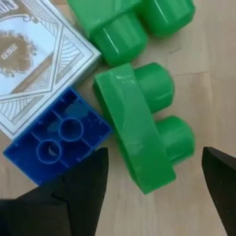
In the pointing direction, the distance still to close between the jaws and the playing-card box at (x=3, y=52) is 14 millimeters.
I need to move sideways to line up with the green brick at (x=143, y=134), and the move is 6 millimeters to the left.
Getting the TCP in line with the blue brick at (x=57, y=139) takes 48 millimeters to the left and 9 millimeters up.
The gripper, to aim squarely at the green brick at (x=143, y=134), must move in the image up.
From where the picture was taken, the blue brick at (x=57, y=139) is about 104 millimeters away.
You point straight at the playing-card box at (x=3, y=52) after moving 76 millimeters to the left and 50 millimeters up.
